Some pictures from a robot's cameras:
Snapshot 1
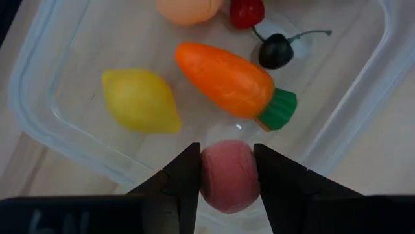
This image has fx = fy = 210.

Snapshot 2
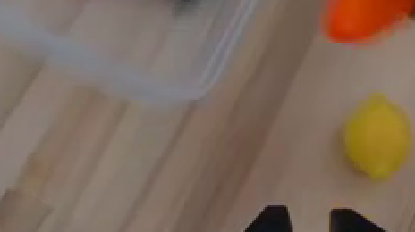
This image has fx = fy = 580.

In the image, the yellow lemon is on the right.
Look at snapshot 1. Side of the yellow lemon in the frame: left.
